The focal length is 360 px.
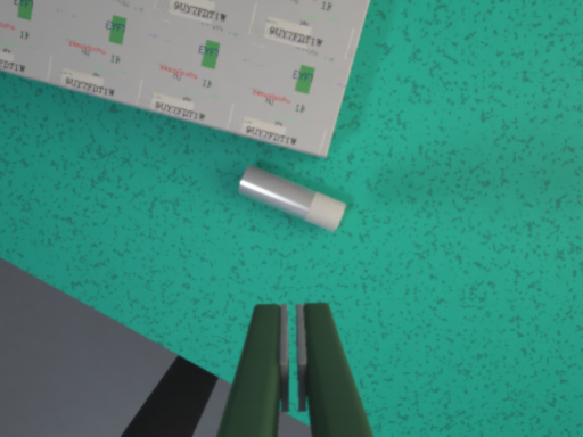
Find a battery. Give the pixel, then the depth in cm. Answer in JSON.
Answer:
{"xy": [292, 198], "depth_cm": 23.2}

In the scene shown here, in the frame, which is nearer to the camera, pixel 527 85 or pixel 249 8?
pixel 249 8

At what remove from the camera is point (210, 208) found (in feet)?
0.85

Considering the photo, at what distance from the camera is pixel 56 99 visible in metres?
0.25

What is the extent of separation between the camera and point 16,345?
1.13m

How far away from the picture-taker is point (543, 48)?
0.743ft

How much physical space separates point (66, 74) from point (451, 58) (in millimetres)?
231

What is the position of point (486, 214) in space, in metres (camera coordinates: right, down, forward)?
(0.135, -0.003, 0.245)

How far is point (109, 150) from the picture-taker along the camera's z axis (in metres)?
0.26

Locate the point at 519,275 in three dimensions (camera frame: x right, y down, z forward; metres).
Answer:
(0.161, 0.041, 0.251)

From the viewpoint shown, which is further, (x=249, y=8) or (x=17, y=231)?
(x=17, y=231)

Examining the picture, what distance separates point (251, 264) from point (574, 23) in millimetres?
263

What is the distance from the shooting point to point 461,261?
0.25m

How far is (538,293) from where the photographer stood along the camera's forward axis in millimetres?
252

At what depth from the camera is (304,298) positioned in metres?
0.26

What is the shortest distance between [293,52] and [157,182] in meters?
0.14

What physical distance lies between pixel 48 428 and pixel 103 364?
1.030 feet

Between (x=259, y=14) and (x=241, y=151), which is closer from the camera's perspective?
(x=259, y=14)
